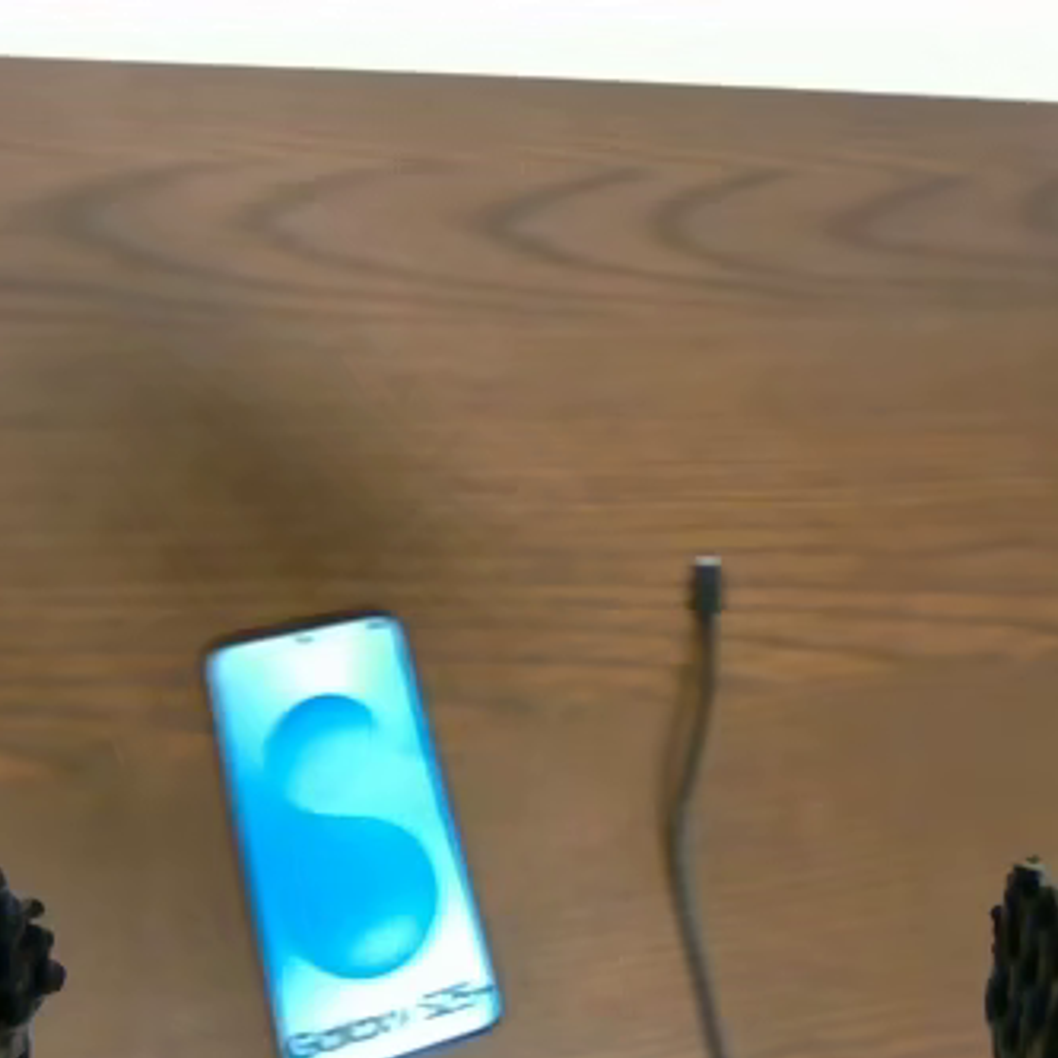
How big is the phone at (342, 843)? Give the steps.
Physical size ~ 15.7 cm
Edges: (286, 626), (398, 1056)
Apparent size = sqrt((398 - 286)**2 + (1056 - 626)**2) = 444 px
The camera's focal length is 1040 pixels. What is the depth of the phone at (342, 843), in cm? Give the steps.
Distance from the camera = focal length * physical size / apparent size = 1040 * 15.7 / 444 = 36.8 cm
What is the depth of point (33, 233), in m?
0.449
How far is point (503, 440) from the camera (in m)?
0.458
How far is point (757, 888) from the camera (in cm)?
40.0
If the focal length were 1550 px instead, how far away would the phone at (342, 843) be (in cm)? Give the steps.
Distance from the camera = focal length * physical size / apparent size = 1550 * 15.7 / 444 = 54.8 cm
